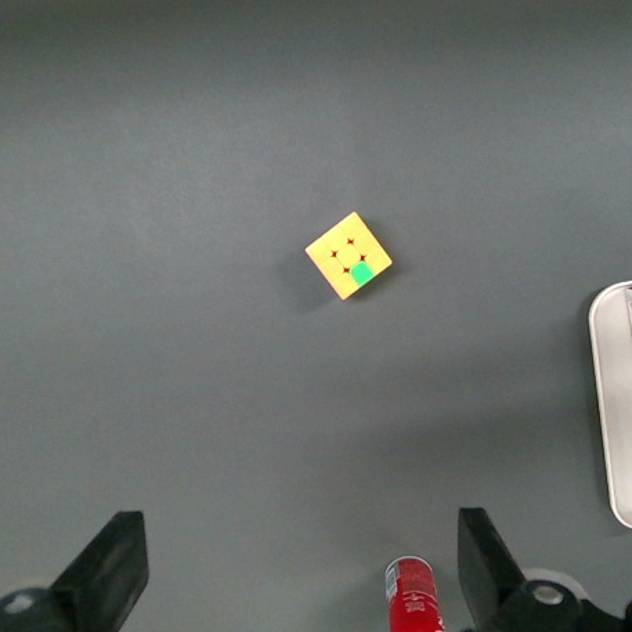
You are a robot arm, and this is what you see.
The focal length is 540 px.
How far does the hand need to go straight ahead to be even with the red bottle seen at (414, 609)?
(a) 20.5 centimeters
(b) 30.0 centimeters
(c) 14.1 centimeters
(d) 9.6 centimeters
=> (b)
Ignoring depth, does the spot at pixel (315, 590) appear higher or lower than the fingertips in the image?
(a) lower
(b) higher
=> (a)
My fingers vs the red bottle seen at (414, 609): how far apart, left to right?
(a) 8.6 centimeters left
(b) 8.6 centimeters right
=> (b)
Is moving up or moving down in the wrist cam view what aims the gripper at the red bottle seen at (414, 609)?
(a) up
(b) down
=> (b)
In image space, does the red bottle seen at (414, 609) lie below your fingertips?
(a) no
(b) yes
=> (b)
